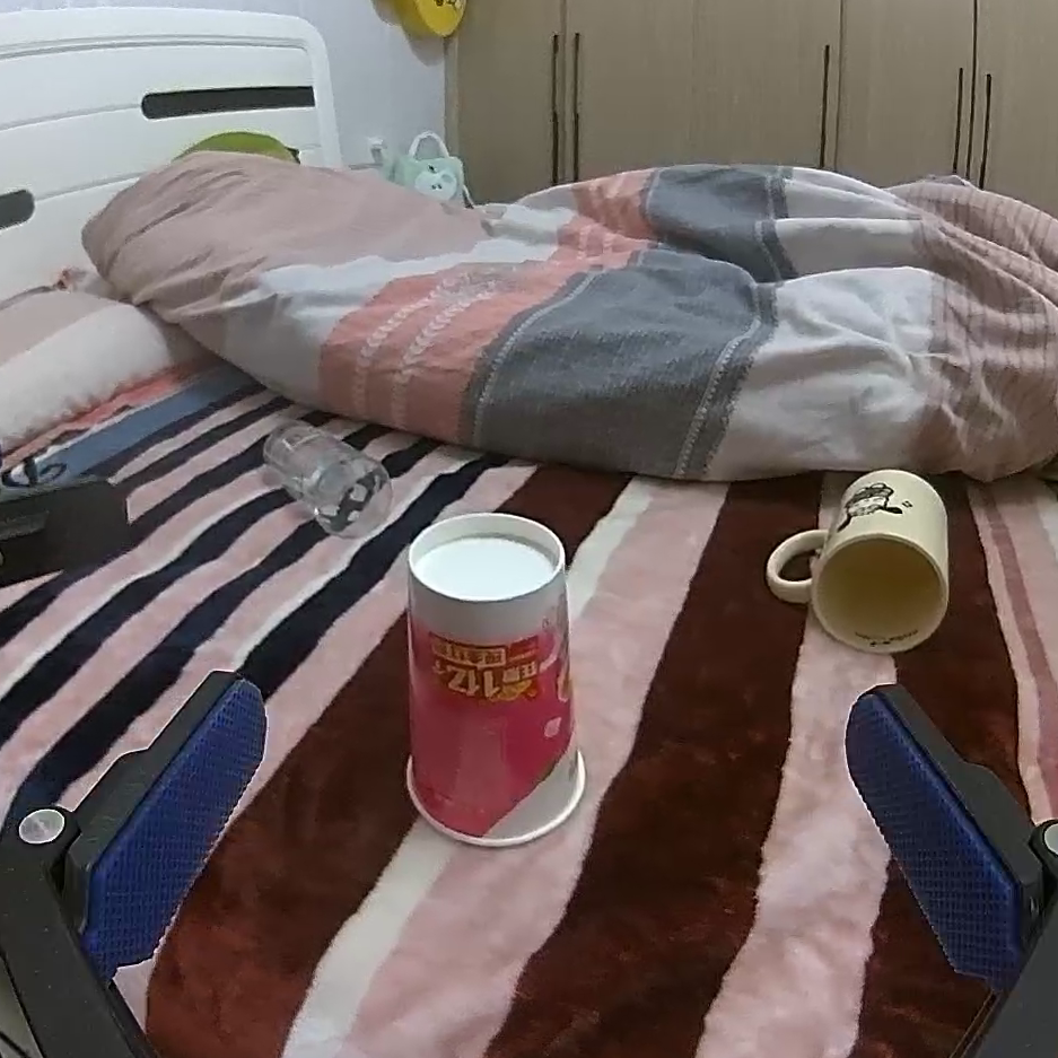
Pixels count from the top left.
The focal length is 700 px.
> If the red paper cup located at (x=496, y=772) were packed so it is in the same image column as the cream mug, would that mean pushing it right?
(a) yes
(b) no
(a) yes
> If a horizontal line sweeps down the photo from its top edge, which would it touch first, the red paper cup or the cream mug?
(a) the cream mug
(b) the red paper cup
(a) the cream mug
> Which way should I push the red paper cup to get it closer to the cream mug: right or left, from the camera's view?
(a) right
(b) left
(a) right
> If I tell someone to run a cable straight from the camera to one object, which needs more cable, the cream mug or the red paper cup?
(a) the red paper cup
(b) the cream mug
(b) the cream mug
